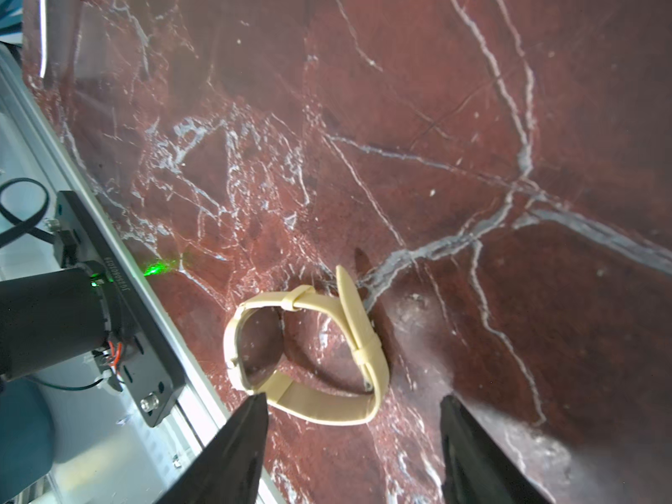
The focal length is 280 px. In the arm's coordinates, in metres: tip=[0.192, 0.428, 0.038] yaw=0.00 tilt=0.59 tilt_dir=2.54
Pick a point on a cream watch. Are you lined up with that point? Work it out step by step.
Cream watch: pixel (360, 331)
Going straight down, the gripper lands at: (368, 386)
Error right in the image ≈ -0.003 m
Error up in the image ≈ 0.020 m
Image right, in the arm's axes = (cos(yaw), sin(yaw)) = (cos(0.00), sin(0.00)) = (1.000, 0.000)
Image up, in the arm's axes = (-sin(yaw), cos(yaw)) = (0.000, 1.000)
Move = error right × image right + error up × image up = -0.003 × (1.000, 0.000) + 0.020 × (0.000, 1.000) = (-0.003, 0.020) m
New position = tip + move = (0.192, 0.428) + (-0.003, 0.020) = (0.189, 0.448) m
Length of the move = √((-0.003)² + 0.020²) = 0.02022 m
Lined up (within 0.02 m)? 0.02022 ≥ 0.02, so no
